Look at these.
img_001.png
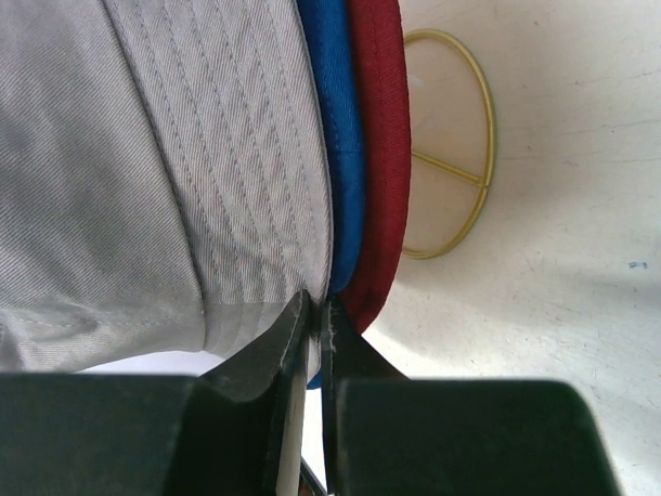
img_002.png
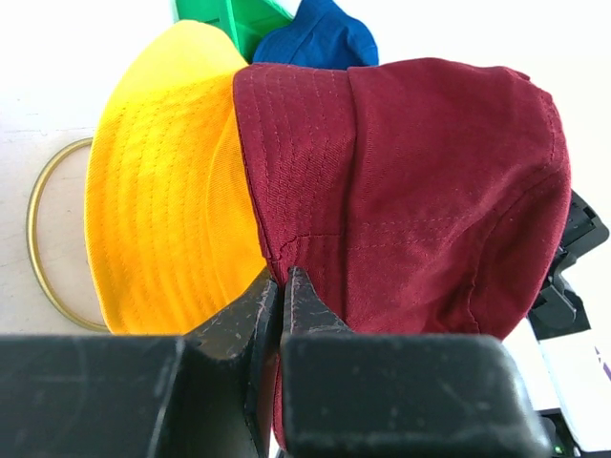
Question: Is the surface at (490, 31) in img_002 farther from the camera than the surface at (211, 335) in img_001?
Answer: Yes

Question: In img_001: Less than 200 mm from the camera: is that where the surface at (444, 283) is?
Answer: No

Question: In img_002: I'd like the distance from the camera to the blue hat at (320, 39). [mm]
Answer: 536 mm

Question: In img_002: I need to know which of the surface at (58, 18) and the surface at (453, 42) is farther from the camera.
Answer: The surface at (453, 42)

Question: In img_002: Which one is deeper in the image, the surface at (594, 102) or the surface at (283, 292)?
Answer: The surface at (594, 102)

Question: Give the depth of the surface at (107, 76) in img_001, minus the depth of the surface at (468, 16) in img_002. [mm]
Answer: -535 mm

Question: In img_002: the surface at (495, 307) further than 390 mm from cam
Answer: No

